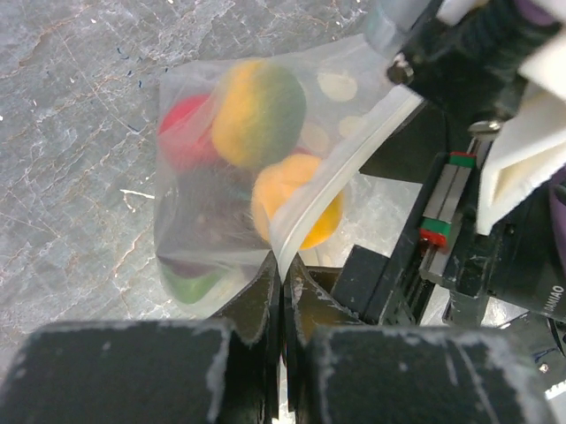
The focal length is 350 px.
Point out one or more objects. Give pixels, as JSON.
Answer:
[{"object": "yellow-green fruit", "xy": [260, 109]}, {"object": "bag", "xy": [185, 221]}, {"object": "whitish zip strip", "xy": [332, 168]}]

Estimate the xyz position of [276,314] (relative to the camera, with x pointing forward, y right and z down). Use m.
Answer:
(0.085, -0.003, 0.026)

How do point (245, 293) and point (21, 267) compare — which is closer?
point (245, 293)

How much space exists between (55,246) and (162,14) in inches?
9.68

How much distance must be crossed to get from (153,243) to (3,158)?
0.155m

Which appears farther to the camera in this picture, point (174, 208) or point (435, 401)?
point (174, 208)

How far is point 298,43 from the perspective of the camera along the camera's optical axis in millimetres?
346

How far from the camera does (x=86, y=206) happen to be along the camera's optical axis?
0.334m

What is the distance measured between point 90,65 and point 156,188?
128mm

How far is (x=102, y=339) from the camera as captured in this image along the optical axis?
0.033 metres

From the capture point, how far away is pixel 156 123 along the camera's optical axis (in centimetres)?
33.5

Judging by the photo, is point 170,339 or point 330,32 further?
point 330,32

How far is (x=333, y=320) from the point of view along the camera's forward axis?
7.8 centimetres

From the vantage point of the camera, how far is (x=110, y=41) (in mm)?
319

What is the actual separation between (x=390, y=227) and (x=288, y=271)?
29.2cm

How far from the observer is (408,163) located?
0.651 ft

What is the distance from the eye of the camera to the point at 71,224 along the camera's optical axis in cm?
33.4

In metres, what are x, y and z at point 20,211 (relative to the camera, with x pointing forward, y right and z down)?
(0.325, -0.255, 0.000)
